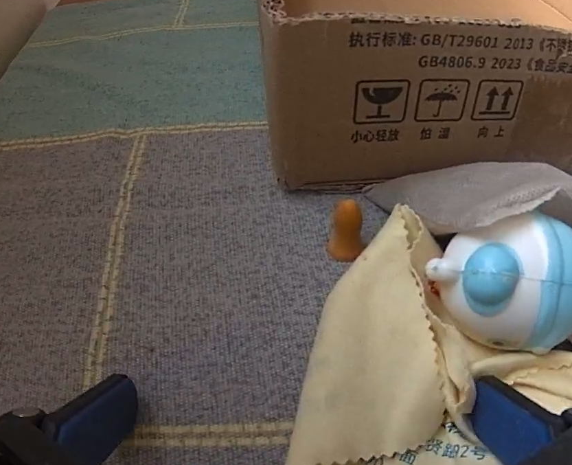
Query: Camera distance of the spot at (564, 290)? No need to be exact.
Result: roughly 13 centimeters
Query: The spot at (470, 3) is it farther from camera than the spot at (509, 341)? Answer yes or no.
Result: yes
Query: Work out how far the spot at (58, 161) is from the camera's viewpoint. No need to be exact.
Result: roughly 23 centimeters
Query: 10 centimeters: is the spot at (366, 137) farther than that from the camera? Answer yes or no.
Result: yes
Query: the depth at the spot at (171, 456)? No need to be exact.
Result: roughly 14 centimeters
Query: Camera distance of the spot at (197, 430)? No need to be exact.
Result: roughly 14 centimeters
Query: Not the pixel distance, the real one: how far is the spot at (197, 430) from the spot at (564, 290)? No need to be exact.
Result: roughly 12 centimeters
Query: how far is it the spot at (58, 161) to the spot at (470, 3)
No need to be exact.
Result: roughly 32 centimeters
